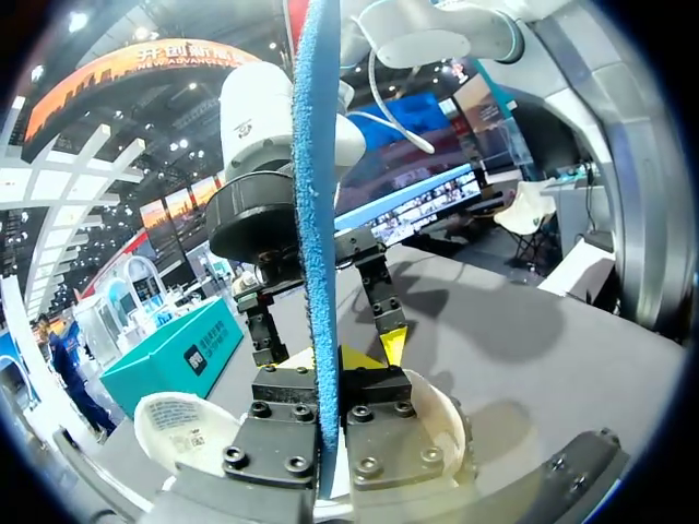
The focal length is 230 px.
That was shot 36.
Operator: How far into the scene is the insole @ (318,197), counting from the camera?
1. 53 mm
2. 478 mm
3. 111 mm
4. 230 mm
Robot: 1.
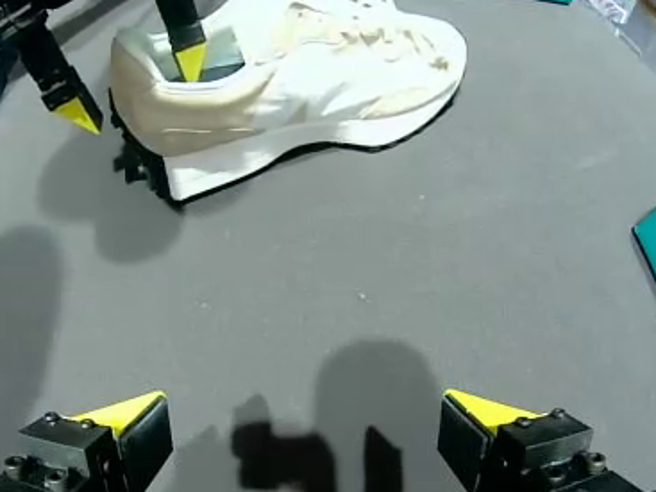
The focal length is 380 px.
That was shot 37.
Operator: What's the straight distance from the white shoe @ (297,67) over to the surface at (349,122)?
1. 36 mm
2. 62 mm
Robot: 2.
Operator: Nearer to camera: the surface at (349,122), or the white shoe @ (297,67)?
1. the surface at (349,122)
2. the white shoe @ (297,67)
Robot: 2.
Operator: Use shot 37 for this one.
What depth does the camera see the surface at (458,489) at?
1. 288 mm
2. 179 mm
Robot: 2.
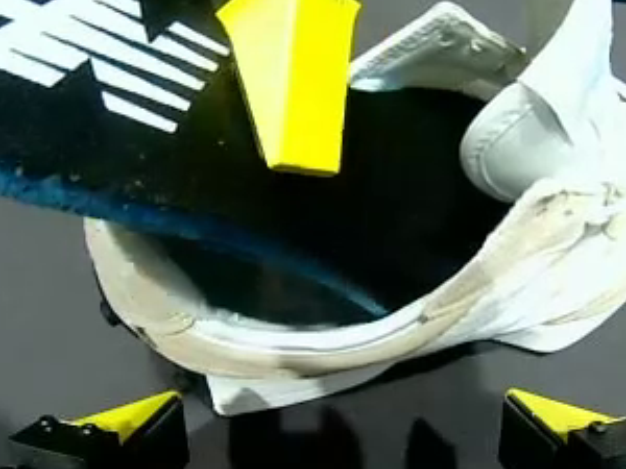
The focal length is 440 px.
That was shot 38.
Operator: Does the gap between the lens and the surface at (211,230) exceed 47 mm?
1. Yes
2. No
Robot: 1.
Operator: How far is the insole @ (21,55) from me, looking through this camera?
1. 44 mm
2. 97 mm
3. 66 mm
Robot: 1.
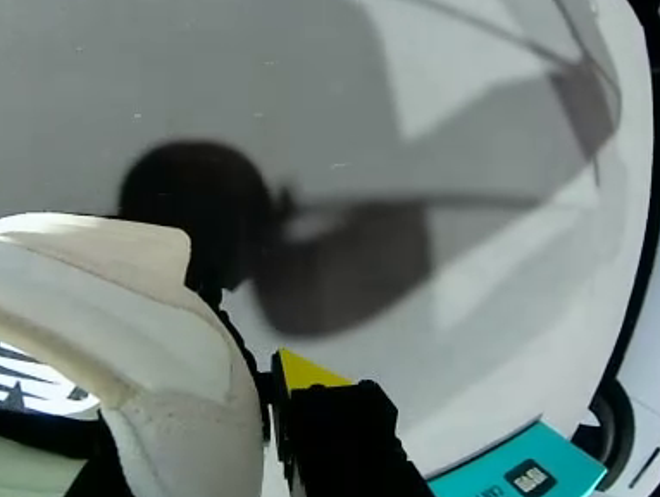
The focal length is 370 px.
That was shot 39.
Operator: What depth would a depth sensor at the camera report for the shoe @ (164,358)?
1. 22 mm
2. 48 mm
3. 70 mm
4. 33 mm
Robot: 3.
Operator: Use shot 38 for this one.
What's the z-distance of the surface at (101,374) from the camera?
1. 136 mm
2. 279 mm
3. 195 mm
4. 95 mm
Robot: 3.
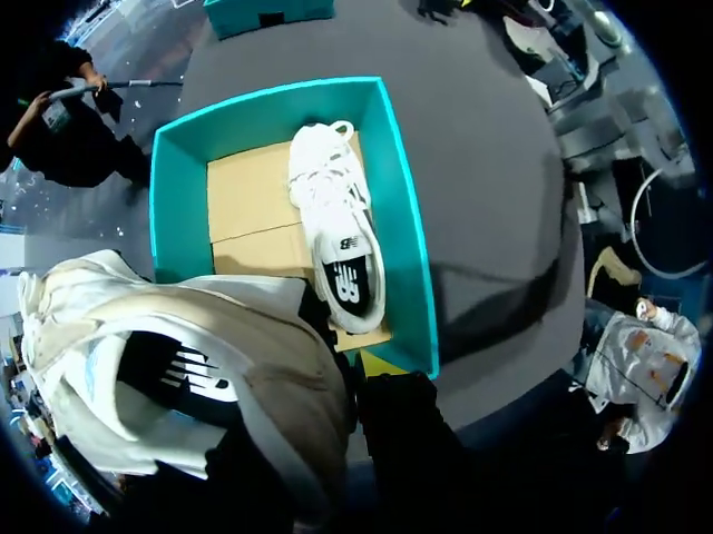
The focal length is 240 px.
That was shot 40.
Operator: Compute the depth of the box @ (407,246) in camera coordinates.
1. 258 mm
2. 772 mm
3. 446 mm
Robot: 1.
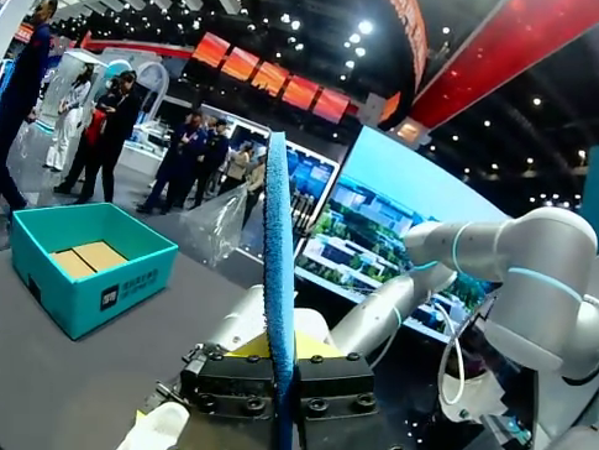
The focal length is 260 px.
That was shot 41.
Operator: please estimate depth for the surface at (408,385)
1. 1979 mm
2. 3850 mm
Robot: 1.
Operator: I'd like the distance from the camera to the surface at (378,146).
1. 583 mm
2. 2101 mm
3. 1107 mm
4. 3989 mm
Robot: 2.
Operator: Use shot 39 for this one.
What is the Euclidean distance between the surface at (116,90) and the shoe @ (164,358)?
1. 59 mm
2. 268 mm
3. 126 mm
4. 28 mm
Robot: 3.
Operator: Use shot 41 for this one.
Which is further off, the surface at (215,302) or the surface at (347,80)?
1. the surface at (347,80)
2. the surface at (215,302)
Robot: 1.
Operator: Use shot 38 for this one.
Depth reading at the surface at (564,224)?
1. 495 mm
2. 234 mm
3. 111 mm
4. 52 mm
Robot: 3.
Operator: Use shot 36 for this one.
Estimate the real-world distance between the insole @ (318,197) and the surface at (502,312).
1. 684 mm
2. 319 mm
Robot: 2.
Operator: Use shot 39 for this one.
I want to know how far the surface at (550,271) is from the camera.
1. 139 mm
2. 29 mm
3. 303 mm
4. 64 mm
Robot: 3.
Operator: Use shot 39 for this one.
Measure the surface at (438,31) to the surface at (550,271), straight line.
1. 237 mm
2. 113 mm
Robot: 1.
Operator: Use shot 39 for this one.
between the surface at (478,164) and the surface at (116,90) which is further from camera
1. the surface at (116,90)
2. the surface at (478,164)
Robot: 2.
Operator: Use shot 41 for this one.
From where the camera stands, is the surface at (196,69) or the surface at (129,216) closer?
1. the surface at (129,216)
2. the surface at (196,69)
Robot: 1.
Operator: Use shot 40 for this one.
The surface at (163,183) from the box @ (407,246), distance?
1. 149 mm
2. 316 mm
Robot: 2.
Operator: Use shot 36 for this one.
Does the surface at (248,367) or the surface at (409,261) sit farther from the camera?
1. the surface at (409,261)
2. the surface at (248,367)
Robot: 1.
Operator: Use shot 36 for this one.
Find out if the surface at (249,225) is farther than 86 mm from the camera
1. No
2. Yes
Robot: 2.
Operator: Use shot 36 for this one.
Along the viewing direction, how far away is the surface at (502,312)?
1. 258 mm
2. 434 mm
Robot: 1.
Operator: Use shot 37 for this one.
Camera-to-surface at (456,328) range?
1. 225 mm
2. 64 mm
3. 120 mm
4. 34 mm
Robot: 1.
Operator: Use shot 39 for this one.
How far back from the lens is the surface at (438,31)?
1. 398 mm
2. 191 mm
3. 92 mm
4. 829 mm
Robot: 2.
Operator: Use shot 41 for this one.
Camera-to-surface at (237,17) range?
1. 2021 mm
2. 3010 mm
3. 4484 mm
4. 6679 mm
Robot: 3.
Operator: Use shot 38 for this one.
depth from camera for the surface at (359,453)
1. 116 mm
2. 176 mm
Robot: 2.
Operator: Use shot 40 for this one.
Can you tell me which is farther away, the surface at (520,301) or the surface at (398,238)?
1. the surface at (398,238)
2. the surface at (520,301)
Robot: 2.
